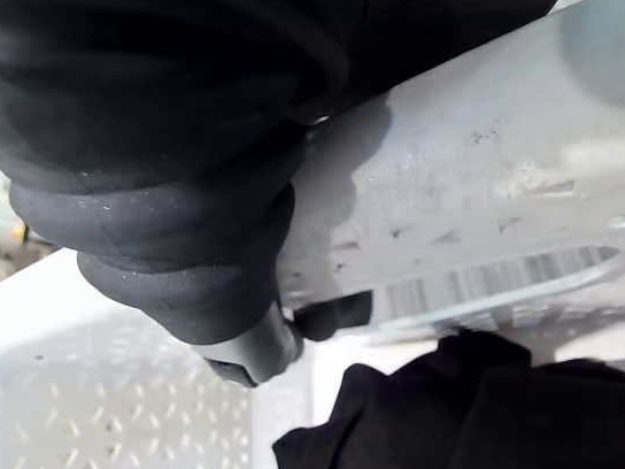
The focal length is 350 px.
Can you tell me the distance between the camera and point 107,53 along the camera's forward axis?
0.037 metres

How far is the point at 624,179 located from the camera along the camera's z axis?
0.214 feet

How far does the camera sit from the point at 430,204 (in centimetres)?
7.0

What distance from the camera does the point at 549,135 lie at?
6.3cm

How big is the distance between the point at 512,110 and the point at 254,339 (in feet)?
0.229

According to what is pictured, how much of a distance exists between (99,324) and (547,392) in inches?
6.32

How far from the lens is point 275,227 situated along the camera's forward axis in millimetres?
64

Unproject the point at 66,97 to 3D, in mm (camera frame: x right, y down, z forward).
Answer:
(-26, -15, 38)

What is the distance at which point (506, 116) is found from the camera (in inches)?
2.50

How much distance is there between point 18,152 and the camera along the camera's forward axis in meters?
0.043

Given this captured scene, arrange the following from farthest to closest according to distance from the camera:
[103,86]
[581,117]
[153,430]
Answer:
[153,430]
[581,117]
[103,86]

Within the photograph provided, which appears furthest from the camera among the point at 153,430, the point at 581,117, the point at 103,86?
the point at 153,430

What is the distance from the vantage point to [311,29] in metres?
0.050

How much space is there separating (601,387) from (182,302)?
132 mm

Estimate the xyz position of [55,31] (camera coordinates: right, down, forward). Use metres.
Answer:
(-0.025, -0.020, 0.034)

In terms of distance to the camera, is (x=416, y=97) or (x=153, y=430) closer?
(x=416, y=97)

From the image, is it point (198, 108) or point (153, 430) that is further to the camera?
point (153, 430)

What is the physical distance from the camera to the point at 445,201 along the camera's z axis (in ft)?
0.229

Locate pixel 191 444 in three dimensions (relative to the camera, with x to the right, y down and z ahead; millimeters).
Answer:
(-75, 129, 208)

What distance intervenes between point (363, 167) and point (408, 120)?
12 millimetres

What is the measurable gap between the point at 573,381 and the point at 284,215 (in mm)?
119

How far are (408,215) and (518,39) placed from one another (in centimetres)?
3.6
